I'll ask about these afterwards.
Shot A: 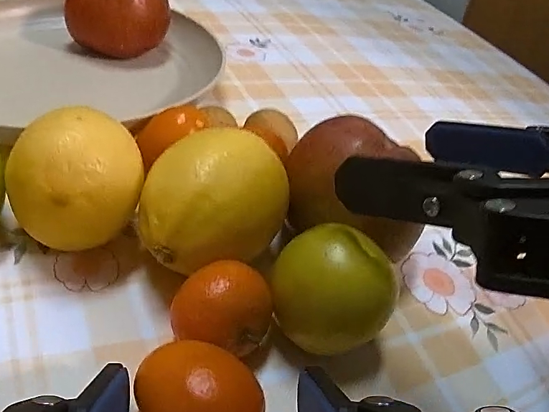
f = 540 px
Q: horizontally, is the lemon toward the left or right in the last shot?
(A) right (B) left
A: B
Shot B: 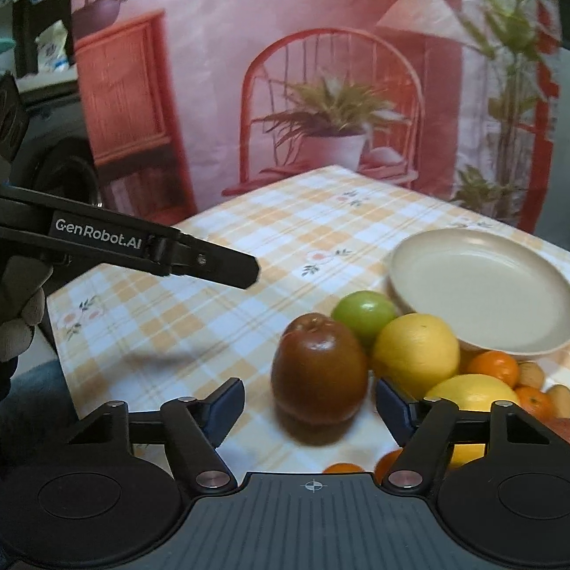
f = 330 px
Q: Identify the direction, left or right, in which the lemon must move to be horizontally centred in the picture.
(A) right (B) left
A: B
